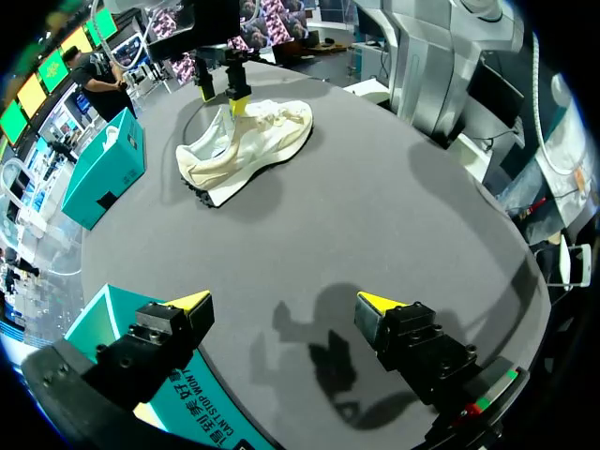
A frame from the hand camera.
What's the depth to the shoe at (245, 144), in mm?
292 millimetres.
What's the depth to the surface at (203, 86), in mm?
238 millimetres.
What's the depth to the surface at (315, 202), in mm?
315 millimetres.
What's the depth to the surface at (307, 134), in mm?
391 millimetres.
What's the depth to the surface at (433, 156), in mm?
326 millimetres.
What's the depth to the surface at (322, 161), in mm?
351 millimetres.
